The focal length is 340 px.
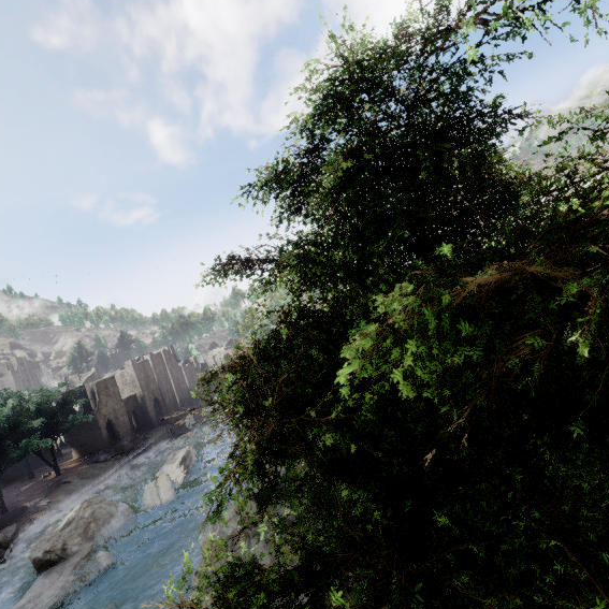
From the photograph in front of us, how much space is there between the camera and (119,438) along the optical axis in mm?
51949

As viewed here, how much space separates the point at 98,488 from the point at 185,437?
14.5 meters

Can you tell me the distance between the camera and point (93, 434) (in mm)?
49180

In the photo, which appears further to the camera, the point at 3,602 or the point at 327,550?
the point at 3,602

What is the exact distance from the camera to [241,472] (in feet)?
13.3

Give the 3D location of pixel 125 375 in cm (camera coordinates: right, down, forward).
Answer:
(-3201, 1260, 6021)

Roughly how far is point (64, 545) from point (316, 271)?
30597 mm

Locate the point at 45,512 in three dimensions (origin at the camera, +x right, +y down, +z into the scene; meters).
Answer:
(-26.85, 21.57, 34.49)

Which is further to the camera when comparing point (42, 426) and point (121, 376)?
point (121, 376)

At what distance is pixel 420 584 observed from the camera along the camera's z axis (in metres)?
3.49

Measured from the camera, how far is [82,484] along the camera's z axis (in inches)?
1572

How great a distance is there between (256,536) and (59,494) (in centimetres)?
3600

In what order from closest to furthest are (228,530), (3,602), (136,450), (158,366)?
(228,530) → (3,602) → (136,450) → (158,366)

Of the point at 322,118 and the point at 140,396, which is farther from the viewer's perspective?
the point at 140,396

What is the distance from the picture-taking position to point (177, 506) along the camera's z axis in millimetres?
29493

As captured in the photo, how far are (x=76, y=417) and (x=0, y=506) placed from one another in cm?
1262

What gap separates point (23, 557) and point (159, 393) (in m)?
37.4

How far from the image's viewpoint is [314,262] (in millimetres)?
6213

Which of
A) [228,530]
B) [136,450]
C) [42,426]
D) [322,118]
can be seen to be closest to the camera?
[322,118]

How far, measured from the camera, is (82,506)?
2776 cm

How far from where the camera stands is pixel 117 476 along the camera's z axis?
133 feet

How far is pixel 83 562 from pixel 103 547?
2.81m

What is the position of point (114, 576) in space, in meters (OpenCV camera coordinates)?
(-12.41, 17.70, 21.71)
